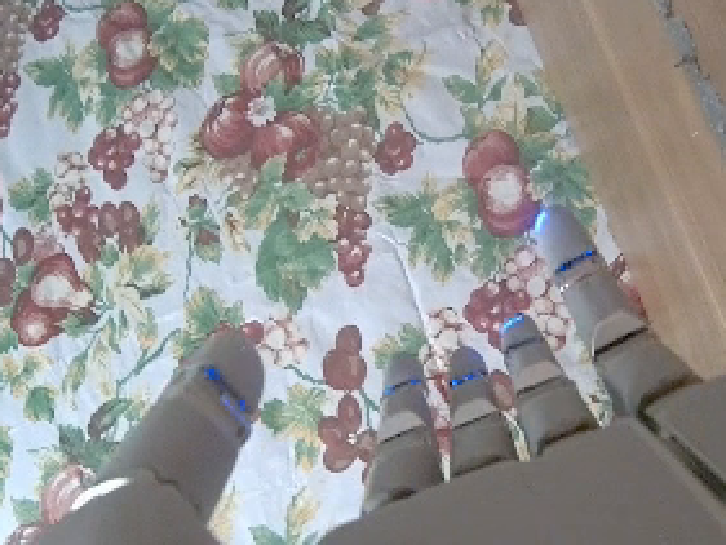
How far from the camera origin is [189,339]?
1.893 feet

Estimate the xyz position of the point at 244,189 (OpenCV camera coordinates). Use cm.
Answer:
(-10.9, -7.1, 59.6)

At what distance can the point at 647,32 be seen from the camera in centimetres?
28.7

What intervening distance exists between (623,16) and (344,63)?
32.9 cm

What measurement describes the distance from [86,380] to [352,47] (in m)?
0.391

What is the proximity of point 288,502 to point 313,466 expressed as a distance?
0.037 m

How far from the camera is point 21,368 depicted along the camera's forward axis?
62.2 centimetres

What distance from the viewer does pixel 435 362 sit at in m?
0.508

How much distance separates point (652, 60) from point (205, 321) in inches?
17.18

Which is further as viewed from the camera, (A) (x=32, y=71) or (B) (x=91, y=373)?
(A) (x=32, y=71)

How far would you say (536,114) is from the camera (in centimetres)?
53.2

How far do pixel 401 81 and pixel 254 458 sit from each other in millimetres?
353

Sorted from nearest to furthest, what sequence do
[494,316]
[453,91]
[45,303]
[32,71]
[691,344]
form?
[691,344] → [494,316] → [453,91] → [45,303] → [32,71]

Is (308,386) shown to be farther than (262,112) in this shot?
No

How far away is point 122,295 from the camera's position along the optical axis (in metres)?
0.608

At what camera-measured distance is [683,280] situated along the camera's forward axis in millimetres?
355

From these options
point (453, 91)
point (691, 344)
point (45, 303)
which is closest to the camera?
point (691, 344)

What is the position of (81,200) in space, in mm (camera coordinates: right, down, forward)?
(-275, -63, 646)

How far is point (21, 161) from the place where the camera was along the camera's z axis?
2.225ft

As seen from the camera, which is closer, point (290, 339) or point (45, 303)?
point (290, 339)

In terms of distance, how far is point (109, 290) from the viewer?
2.012ft

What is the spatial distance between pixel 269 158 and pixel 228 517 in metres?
0.311

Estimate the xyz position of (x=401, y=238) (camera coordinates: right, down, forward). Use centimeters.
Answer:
(4.0, -2.7, 54.2)
